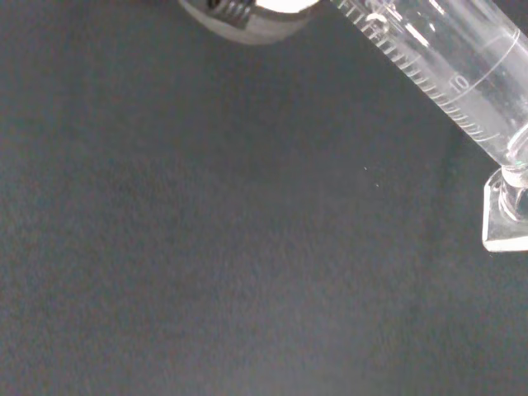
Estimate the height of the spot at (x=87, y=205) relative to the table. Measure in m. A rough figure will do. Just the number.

0.00

